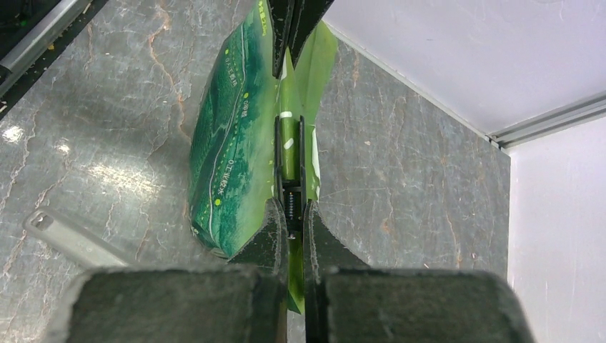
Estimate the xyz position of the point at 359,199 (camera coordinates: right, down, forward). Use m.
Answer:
(0.080, 0.038, 0.431)

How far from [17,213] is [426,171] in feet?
1.69

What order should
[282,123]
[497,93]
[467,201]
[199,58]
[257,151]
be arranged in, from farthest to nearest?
1. [497,93]
2. [467,201]
3. [199,58]
4. [257,151]
5. [282,123]

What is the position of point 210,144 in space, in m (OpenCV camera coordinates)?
(-0.075, -0.023, 0.254)

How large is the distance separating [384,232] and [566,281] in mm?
295

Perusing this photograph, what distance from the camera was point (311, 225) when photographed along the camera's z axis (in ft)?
0.36

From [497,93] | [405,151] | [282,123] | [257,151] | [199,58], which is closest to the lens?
[282,123]

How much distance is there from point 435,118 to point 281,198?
478mm

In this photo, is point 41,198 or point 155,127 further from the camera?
point 155,127

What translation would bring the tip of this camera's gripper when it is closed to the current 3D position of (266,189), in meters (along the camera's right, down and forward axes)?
(-0.021, -0.006, 0.051)

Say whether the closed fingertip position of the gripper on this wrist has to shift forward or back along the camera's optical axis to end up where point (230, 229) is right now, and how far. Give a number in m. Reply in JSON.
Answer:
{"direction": "forward", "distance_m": 0.062}

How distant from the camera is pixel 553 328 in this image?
17.66 inches

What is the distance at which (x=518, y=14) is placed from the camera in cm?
44.8

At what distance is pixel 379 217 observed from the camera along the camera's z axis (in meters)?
0.44

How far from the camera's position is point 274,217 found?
0.12 m

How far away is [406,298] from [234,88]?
24.1 centimetres

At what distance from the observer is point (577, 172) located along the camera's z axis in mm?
516

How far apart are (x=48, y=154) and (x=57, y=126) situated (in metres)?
0.03

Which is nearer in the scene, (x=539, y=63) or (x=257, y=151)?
(x=257, y=151)

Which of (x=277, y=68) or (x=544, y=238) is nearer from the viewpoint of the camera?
(x=277, y=68)

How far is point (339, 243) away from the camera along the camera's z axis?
0.10 m

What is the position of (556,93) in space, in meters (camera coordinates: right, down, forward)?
(0.451, -0.139, 0.540)

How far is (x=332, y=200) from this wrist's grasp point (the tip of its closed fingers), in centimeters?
26.7

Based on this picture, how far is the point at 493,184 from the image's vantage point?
57.3 centimetres

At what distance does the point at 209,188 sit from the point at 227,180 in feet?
0.07

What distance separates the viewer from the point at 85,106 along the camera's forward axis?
31.4 centimetres

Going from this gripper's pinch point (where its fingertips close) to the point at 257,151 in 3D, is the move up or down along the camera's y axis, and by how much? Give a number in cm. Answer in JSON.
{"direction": "up", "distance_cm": 3.2}
